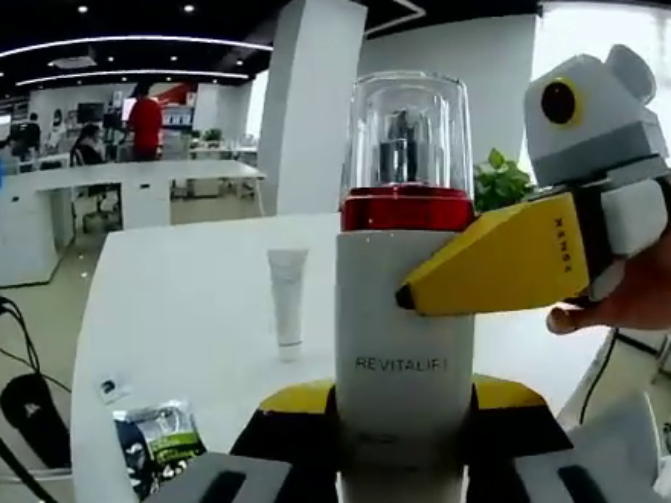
> Of the white tube at [287, 297] and the white pillar at [302, 98], which has the smaller depth?
the white tube
> distance from camera to the surface at [424, 60] in metres? Round it.
2.9 m
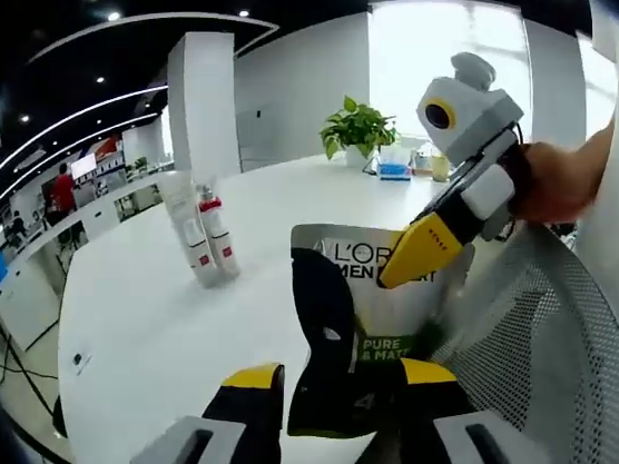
> Of the round white table at [147, 332] and the potted plant at [356, 129], which has the smaller depth?
the round white table
> distance from camera to the surface at [196, 230] in metres? Round it.
0.3 m
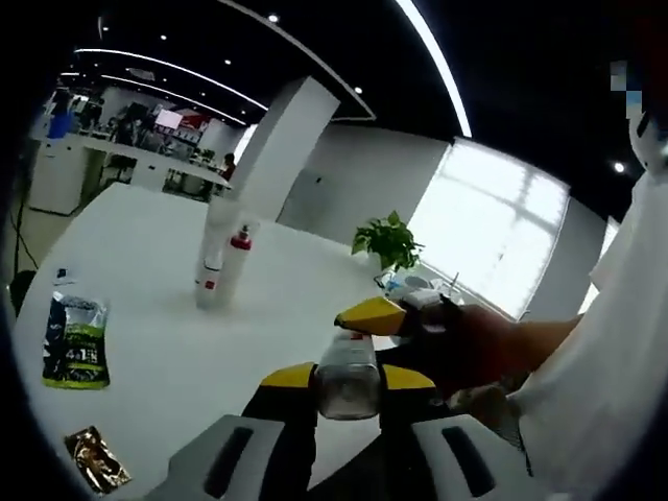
> Of the surface at [180, 314] and the bottles at [225, 269], which has the smaller depth?
the surface at [180, 314]
> distance from camera to the surface at [368, 128] in metres? Round it.
3.0 m
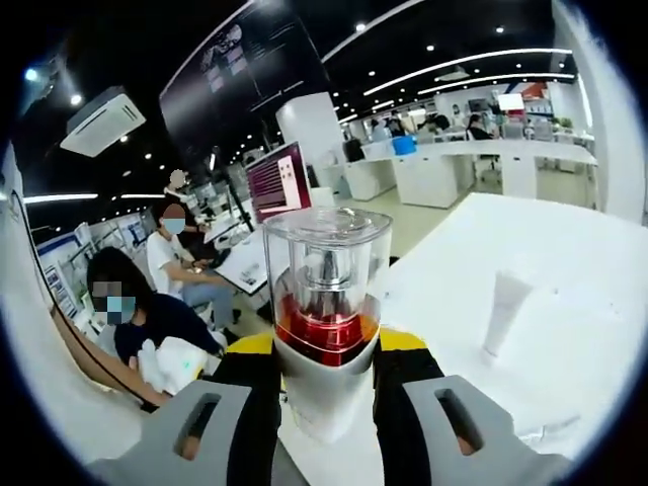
> Of the surface at [414, 227] and the white pump bottle at [326, 303], which has the smaller depth?
the white pump bottle at [326, 303]
> distance from camera to the surface at [244, 76] in metres? Round it.
0.4 m
